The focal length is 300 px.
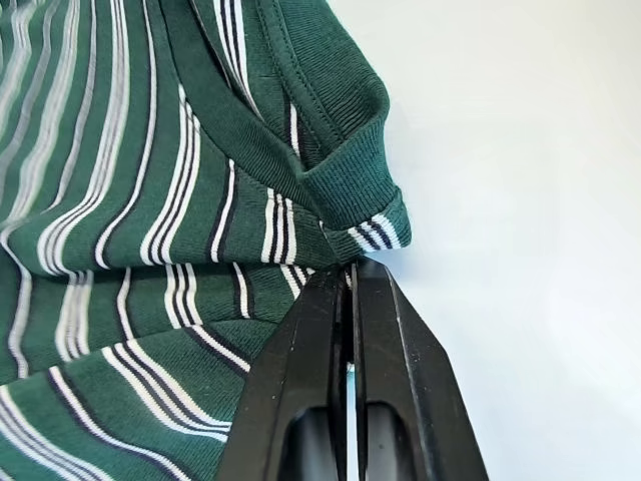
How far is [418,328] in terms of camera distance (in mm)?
65

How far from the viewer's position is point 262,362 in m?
0.06

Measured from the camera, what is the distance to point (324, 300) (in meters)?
0.07

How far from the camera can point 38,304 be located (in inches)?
5.39

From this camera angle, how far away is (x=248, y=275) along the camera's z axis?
0.354 ft

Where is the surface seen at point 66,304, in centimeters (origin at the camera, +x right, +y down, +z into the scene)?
(-11.5, 2.0, 13.3)

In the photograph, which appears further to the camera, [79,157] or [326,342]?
[79,157]

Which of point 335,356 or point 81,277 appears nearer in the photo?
point 335,356

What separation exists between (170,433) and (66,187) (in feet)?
0.44

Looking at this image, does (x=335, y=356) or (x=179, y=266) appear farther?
(x=179, y=266)

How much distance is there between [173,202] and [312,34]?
0.08 meters

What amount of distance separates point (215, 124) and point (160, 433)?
116 millimetres

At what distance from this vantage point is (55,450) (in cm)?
10.7

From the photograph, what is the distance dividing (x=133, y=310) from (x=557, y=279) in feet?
0.51

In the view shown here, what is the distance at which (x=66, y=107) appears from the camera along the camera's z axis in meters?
0.17

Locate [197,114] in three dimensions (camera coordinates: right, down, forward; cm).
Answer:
(-5.8, -6.3, 13.3)

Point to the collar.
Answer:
(300, 179)

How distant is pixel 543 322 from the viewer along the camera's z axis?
9.9cm
